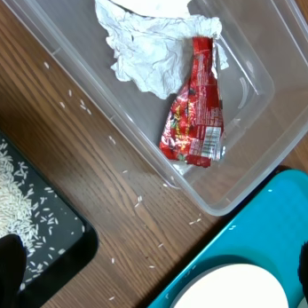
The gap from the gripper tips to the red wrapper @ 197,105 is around 23.3cm.
